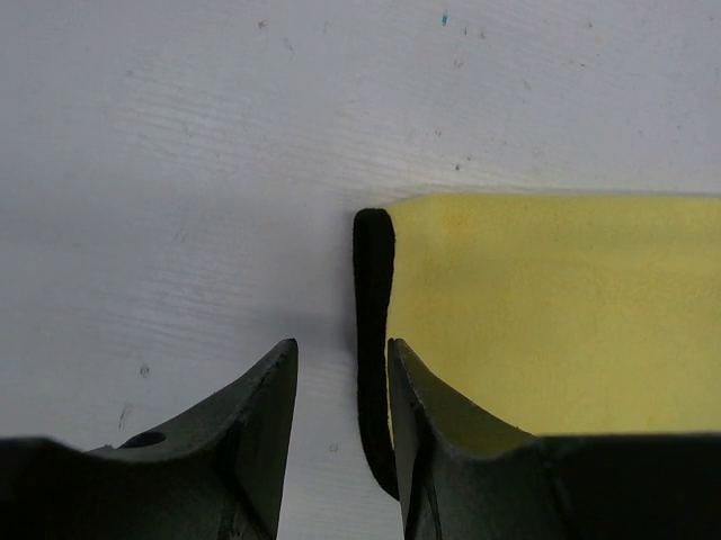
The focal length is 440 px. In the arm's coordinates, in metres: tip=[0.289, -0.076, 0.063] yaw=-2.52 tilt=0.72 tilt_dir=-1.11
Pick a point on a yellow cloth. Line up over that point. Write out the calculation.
Yellow cloth: pixel (567, 312)
Going straight down, the gripper lands at: (332, 312)
Gap right in the image ≈ 0.117 m
Gap up in the image ≈ -0.003 m
Image right, in the arm's axes = (cos(yaw), sin(yaw)) = (cos(-2.52), sin(-2.52)) = (-0.813, -0.582)
Image up, in the arm's axes = (-sin(yaw), cos(yaw)) = (0.582, -0.813)
Move = gap right × image right + gap up × image up = 0.117 × (-0.813, -0.582) + (-0.003) × (0.582, -0.813) = (-0.097, -0.066) m
Target = tip + move = (0.289, -0.076) + (-0.097, -0.066) = (0.192, -0.142) m
Length of the move = √((-0.097)² + (-0.066)²) = 0.117 m
Lined up before the move (within 0.02 m)? 0.117 ≥ 0.02, so no
